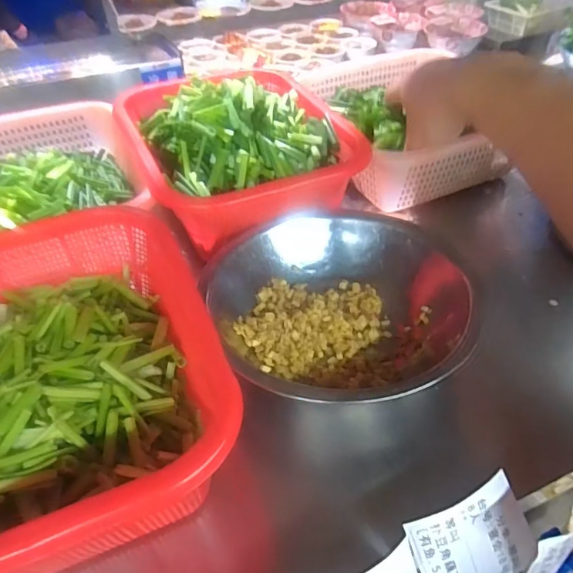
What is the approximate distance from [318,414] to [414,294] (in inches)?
4.41

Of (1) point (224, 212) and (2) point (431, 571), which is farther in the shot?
(1) point (224, 212)

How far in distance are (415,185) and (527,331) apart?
0.570 ft

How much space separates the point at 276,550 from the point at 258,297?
0.176 meters

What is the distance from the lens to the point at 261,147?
407mm

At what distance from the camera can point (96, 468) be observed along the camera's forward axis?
0.238 metres

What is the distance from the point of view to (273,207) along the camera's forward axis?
1.307 feet

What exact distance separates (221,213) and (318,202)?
8.6cm

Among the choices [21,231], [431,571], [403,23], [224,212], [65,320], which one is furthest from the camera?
[403,23]

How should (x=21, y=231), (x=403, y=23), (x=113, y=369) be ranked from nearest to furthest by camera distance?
1. (x=113, y=369)
2. (x=21, y=231)
3. (x=403, y=23)

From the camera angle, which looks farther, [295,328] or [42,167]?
[42,167]

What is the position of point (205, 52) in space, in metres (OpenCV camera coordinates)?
(-0.399, -1.154, 2.505)

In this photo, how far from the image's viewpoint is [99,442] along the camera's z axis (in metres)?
0.250

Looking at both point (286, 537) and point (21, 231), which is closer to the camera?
point (286, 537)

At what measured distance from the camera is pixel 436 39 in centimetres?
245.9

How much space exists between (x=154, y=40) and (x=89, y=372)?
6.201 feet

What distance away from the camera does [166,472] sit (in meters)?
0.194

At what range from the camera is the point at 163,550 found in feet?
0.822

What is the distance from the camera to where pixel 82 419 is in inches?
10.23

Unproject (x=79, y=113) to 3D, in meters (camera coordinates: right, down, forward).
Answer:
(-0.205, -0.170, 0.499)

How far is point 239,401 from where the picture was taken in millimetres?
221

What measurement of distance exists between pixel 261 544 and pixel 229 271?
7.25 inches

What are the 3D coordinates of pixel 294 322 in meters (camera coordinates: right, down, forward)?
(0.006, 0.026, 0.346)
